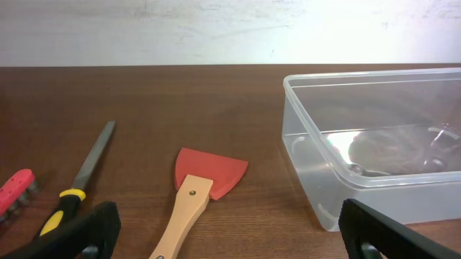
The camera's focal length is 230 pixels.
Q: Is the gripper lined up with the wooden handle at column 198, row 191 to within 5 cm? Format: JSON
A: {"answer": false}
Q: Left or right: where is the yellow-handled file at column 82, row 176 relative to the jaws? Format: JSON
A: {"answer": "left"}
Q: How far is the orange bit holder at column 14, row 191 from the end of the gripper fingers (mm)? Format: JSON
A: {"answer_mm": 298}
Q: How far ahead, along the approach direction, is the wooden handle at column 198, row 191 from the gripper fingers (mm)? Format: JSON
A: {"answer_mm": 140}
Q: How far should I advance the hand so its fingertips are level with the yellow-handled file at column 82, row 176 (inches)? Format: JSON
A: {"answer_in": 6.4}
